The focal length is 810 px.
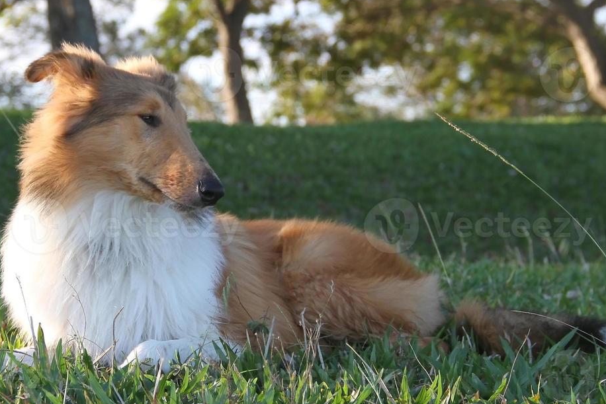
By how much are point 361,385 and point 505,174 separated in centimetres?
914

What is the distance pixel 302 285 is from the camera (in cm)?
408

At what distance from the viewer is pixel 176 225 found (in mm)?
3600

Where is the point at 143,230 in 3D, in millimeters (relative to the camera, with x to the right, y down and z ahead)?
(-706, 125, 3567)

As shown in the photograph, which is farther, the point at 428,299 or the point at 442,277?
the point at 442,277

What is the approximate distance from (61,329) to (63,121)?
36.3 inches

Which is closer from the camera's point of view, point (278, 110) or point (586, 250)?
point (586, 250)

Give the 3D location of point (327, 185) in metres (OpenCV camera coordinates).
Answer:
(0.31, -0.21, 10.61)

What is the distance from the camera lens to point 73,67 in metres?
3.63

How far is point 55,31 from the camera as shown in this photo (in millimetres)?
12258

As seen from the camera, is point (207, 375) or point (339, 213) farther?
point (339, 213)

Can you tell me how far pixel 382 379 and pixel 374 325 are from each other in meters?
1.02

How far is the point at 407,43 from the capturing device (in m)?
24.4

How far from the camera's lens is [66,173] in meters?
3.55

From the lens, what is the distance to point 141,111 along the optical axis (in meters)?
3.52

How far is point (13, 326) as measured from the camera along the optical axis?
383 cm

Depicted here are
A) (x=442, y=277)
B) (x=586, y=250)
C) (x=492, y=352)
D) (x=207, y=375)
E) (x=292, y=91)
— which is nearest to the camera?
(x=207, y=375)

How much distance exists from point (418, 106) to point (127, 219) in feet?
108

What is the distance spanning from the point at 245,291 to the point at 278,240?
0.58 meters

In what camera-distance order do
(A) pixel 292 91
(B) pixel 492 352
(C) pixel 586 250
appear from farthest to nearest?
(A) pixel 292 91 > (C) pixel 586 250 > (B) pixel 492 352

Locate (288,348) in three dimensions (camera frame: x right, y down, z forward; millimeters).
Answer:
(-70, 692, 3809)

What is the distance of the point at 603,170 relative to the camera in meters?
12.5

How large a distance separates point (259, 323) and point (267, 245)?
76 cm
